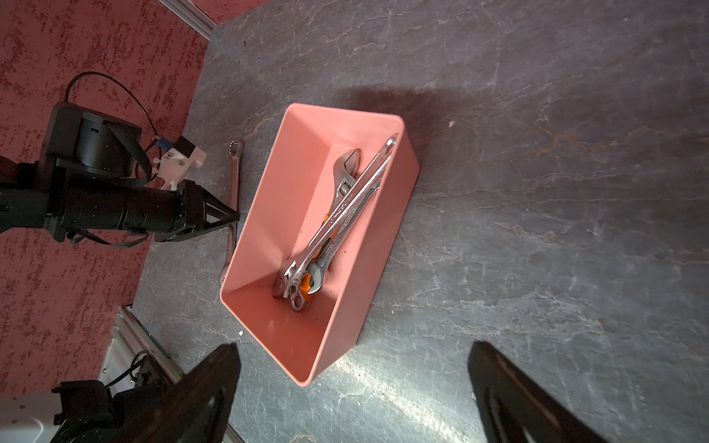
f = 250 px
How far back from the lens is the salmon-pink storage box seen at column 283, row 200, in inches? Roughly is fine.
I'd estimate 13 inches.
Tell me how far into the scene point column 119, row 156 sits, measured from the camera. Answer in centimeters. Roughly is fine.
Close to 28 centimeters.
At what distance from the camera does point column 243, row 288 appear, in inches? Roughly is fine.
Estimated at 12 inches.
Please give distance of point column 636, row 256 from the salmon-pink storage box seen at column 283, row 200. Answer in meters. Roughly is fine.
Roughly 0.33 meters in a straight line.
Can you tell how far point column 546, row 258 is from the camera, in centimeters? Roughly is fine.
21 centimeters or so.
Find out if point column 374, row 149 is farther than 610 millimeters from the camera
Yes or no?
No
